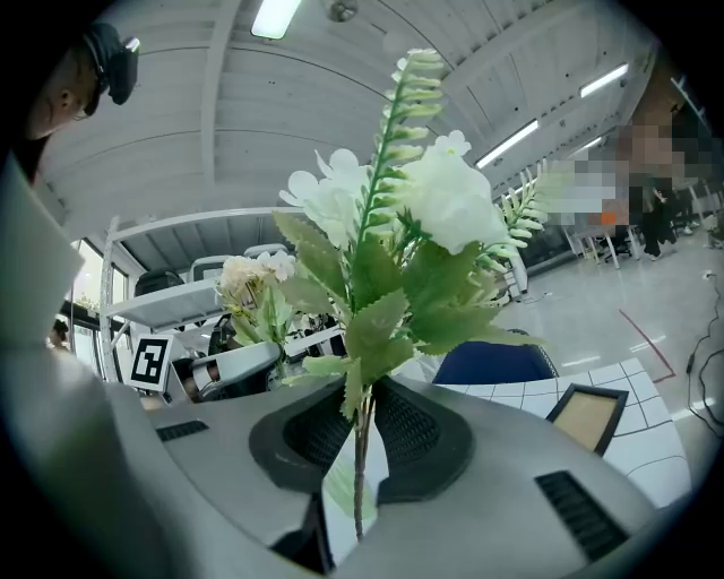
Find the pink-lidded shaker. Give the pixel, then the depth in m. Not in this picture.
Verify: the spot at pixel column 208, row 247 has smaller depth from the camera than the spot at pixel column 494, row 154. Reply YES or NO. YES.
